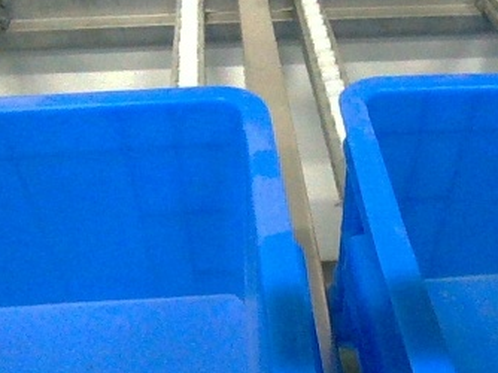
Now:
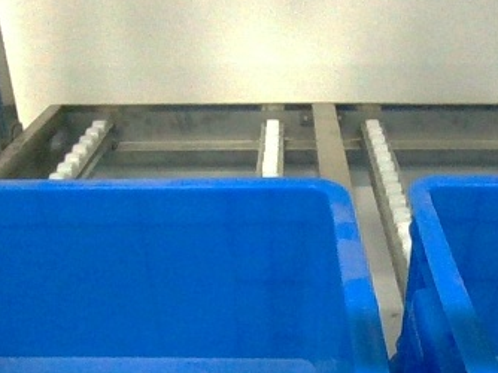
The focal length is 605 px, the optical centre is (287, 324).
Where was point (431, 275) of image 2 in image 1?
[368, 219]
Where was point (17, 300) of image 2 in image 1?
out of view
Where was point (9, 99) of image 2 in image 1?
out of view
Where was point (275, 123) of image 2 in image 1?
out of view
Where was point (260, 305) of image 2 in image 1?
[173, 241]
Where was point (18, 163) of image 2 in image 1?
out of view
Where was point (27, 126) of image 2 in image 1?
out of view
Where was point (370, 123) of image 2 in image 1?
out of view
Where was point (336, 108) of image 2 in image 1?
out of view
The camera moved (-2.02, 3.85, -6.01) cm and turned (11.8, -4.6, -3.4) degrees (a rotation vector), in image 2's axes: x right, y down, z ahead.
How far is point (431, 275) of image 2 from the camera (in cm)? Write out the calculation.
Same point in image 1: (368, 219)
Lens distortion: small
Corrected for the turn = (368, 219) rotated by (-11.8, 4.6, 3.4) degrees = (419, 350)
Shift in y = 350 − 275 = 75 px
Pixels from centre = 350 − 324 = 26 px
Depth = (focal length × move down − pixels from centre × move ahead) ÷ shift = (605 × 3.85 − 26 × (-6.01)) ÷ 75 = (2329.25 − (-156.26)) ÷ 75 = 2485.51 ÷ 75 = 33.1 cm
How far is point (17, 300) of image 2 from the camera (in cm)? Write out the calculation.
Same point in image 1: out of view, so can't triangulate
Estimated depth ≈ 45.9 cm
